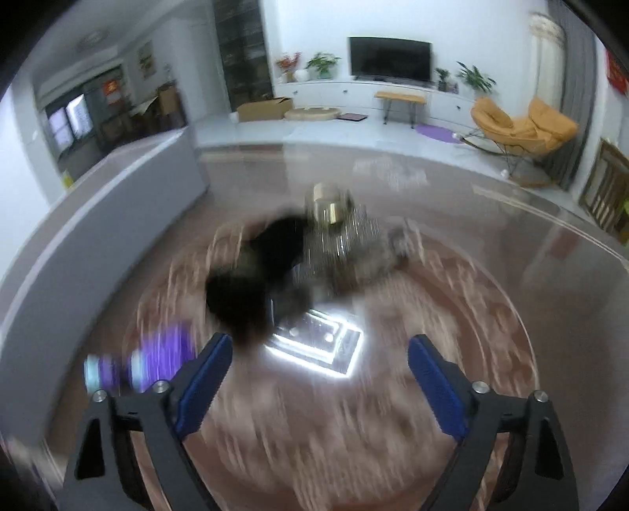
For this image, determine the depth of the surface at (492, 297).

~179 millimetres

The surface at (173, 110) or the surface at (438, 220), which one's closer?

The surface at (438, 220)

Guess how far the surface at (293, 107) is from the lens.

~2380 millimetres

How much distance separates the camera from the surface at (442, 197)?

~283 millimetres

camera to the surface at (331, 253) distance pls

~191 millimetres

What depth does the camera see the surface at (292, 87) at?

~2218 millimetres

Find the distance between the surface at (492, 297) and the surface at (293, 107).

~2956 millimetres

